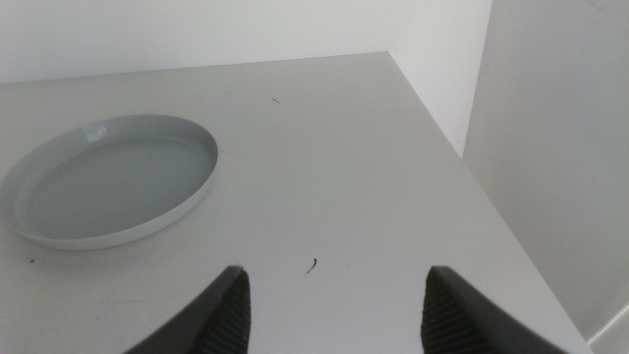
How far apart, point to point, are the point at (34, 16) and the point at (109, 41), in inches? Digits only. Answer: 3.5
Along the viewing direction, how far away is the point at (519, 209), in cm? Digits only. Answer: 61.9
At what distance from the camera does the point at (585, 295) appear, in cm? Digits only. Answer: 50.4
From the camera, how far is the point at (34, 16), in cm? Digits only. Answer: 55.9
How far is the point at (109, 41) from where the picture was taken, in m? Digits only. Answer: 0.587
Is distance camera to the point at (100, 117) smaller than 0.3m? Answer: No
